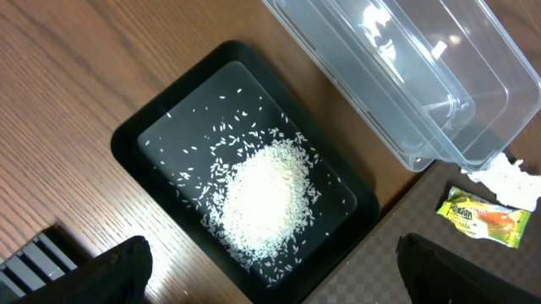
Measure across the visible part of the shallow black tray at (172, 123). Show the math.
Real size ≈ 29.1 cm
Edge pixels: (168, 87), (336, 264)
Apparent size = sqrt((336 - 168)^2 + (264 - 87)^2) = 244 px
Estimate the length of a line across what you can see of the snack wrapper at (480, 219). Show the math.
Real size ≈ 5.4 cm
Edge pixels: (475, 238), (487, 201)
Apparent size = sqrt((487 - 475)^2 + (238 - 201)^2) = 39 px
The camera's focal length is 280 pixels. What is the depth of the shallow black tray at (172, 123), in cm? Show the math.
Distance = focal length * real size / apparent size = 280 * 29.1 / 244 = 33.4 cm
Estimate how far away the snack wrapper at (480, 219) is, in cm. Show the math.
Distance = focal length * real size / apparent size = 280 * 5.4 / 39 = 38.8 cm
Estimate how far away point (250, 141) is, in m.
0.339
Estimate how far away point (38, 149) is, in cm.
30.7
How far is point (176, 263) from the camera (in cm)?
32.5
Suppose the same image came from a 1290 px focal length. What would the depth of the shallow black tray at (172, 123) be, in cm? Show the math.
Distance = focal length * real size / apparent size = 1290 * 29.1 / 244 = 153.8 cm
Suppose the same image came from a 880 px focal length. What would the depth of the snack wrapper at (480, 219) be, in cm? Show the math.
Distance = focal length * real size / apparent size = 880 * 5.4 / 39 = 121.8 cm
